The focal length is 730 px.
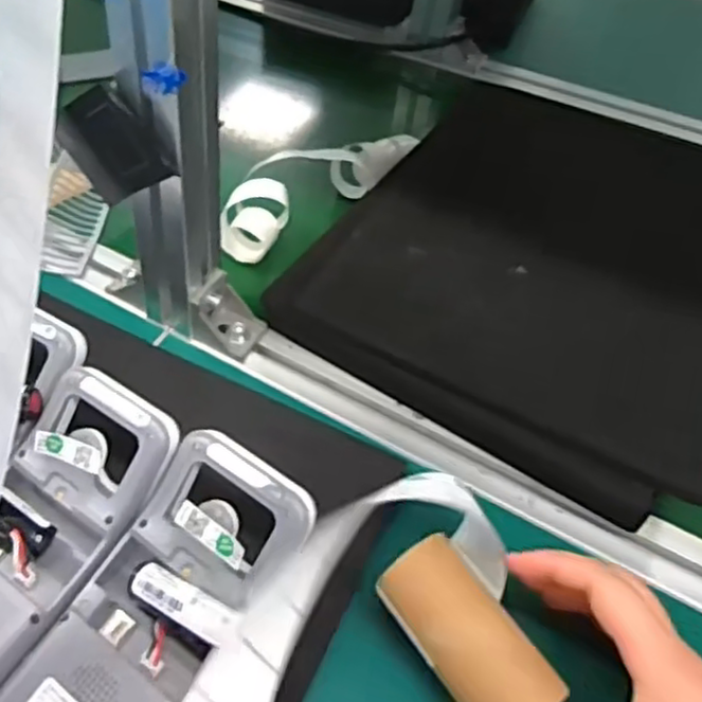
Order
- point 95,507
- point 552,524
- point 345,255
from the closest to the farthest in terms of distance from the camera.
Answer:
point 95,507 → point 552,524 → point 345,255

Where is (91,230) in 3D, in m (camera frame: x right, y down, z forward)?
(-0.203, -0.094, 0.544)

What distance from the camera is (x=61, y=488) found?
37.0 cm

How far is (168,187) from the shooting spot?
1.294ft

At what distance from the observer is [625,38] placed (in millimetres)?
840

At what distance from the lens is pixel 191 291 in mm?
454

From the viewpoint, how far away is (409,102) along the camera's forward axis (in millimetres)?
802

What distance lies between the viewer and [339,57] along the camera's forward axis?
0.834 m

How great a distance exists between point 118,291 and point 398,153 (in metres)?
0.258

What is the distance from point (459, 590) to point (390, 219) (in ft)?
0.898

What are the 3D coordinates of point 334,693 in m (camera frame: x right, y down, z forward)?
(-0.010, 0.161, 0.370)

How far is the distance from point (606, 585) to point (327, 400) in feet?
0.635

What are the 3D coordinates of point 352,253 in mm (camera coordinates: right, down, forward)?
(0, -69, 513)

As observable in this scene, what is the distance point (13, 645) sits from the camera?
1.086 feet

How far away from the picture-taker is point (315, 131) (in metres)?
0.883

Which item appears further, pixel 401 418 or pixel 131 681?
pixel 401 418

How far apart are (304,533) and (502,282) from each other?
23.7cm

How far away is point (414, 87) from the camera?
77.8 cm

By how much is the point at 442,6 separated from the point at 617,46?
0.248 m

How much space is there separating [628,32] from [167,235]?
65.5 centimetres

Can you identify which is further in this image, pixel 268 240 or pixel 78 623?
pixel 268 240

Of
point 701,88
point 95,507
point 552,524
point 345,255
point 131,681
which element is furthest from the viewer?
point 701,88

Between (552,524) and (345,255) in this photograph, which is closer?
(552,524)
